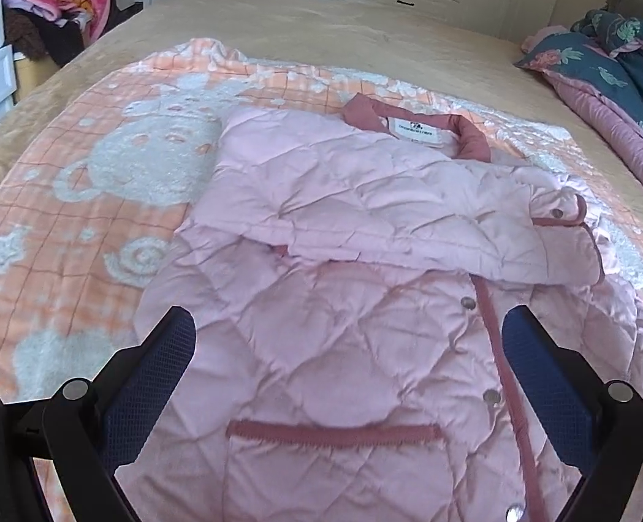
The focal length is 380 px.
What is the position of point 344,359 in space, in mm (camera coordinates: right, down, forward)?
(16, 73, 271)

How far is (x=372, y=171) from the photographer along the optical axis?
0.360m

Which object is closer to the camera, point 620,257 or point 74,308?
point 74,308

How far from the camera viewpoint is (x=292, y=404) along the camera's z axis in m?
0.240

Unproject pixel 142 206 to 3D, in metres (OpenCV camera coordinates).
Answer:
(-0.193, -0.053, 0.371)

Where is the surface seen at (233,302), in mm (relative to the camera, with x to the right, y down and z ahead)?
(-68, 33, 288)

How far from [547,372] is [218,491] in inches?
7.73

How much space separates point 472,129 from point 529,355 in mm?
532

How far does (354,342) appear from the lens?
282 mm

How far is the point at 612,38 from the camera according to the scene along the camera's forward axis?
84.8 cm

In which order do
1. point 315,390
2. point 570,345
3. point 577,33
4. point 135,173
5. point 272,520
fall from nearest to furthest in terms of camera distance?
point 272,520 < point 315,390 < point 570,345 < point 135,173 < point 577,33

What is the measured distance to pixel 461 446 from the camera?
0.758 feet

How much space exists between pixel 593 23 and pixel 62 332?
175.2 cm

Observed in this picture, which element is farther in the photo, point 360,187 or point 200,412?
point 360,187

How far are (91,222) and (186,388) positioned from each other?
0.219m

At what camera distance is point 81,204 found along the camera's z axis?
0.351 meters

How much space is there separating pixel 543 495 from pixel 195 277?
0.321 metres

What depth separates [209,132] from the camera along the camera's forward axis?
0.484m

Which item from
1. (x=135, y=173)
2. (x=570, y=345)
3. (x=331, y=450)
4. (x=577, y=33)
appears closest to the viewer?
(x=331, y=450)

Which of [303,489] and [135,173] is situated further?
[135,173]

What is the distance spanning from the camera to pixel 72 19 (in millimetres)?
1131

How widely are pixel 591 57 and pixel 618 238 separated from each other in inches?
33.62

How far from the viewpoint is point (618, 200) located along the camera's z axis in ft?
1.829
